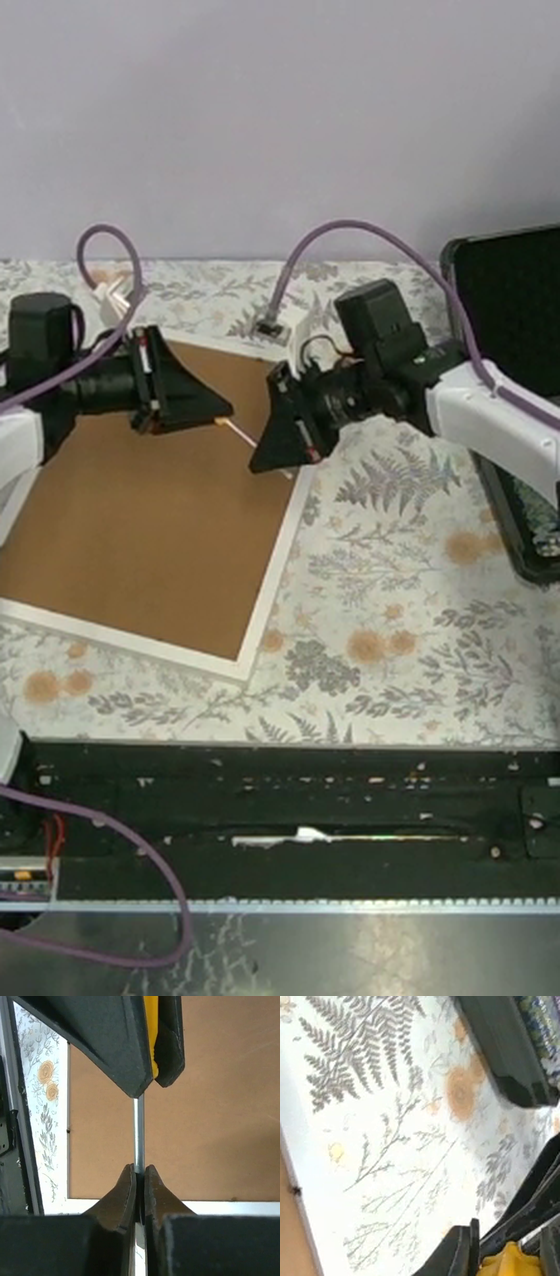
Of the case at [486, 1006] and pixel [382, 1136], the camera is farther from the case at [486, 1006].
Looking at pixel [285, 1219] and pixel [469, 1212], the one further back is pixel [469, 1212].
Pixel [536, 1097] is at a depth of 0.496 meters.
